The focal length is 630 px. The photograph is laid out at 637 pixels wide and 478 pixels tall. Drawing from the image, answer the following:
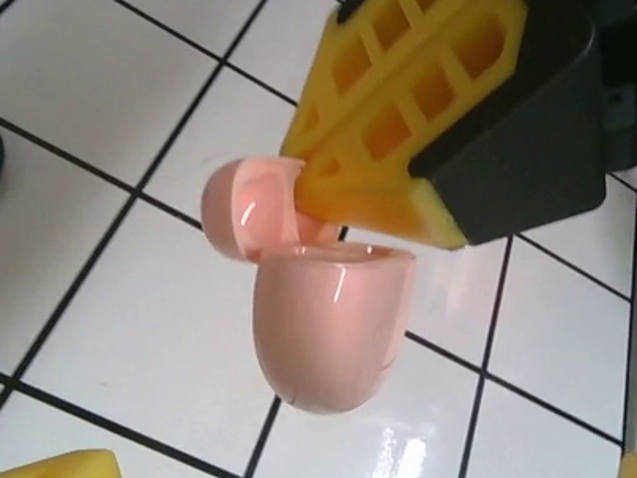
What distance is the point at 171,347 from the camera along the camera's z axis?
27.4 cm

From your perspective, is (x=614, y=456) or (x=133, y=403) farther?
(x=614, y=456)

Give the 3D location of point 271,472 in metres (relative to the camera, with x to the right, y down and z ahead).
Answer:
(-0.020, 0.100, 0.267)

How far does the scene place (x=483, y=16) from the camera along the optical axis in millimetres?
110

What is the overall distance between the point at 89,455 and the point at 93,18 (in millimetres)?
299

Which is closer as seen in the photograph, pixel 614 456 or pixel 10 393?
pixel 10 393

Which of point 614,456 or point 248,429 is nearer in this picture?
point 248,429

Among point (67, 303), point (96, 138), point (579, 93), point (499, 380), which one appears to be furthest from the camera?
point (499, 380)

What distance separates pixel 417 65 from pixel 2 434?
20.9 centimetres

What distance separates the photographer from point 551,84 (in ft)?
0.321

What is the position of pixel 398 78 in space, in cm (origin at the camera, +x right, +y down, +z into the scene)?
(1.6, -3.1, 12.2)

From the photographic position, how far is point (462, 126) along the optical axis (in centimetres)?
10.8

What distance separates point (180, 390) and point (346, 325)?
18.2 centimetres

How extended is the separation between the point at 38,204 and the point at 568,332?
29.5 cm

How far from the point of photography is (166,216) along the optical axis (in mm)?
301

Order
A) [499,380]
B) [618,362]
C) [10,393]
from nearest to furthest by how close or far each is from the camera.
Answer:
[10,393] < [499,380] < [618,362]

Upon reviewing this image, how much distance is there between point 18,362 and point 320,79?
183 millimetres

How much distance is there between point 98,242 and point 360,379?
201mm

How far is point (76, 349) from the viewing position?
0.260 meters

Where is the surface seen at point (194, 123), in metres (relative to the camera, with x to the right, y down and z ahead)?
(-0.063, -0.059, 0.329)

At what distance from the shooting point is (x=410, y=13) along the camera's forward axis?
0.400 feet

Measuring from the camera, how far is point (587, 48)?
0.094 meters

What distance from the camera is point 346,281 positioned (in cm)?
10.4
